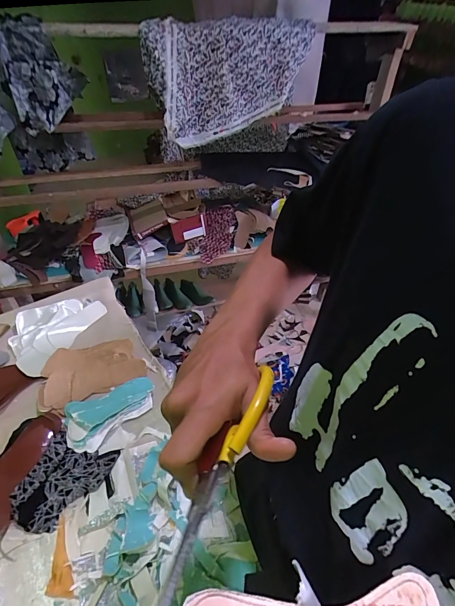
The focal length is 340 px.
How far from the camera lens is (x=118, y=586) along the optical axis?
516 mm

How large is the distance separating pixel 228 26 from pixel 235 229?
0.66 meters

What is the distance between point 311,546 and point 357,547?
8.1cm

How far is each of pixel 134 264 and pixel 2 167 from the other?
491 mm

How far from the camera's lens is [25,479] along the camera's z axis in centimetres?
61.0

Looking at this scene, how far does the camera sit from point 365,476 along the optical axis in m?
0.25

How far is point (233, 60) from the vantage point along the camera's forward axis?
1.02 metres

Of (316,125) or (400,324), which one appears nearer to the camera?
(400,324)

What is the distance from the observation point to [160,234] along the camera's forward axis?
54.90 inches

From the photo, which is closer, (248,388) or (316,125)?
(248,388)

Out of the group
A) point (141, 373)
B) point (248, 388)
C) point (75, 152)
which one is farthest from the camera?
point (75, 152)

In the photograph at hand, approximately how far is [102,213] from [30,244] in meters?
0.31

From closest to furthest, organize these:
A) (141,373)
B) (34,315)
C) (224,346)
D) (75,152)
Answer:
(224,346) < (141,373) < (34,315) < (75,152)

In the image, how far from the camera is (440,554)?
0.728 feet

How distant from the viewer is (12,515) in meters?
0.57

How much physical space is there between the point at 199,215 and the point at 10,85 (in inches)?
26.97

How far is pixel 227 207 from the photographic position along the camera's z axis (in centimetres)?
147.1

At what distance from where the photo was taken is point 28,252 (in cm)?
122.6

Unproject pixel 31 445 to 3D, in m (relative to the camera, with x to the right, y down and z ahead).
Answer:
(-0.374, 0.272, 0.651)

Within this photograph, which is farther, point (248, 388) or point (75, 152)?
point (75, 152)

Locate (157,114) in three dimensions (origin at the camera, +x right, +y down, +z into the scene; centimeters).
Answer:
(-22.6, -60.8, 110.0)

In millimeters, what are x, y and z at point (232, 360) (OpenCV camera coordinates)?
(4, 49, 292)

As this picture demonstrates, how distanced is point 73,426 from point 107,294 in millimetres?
432
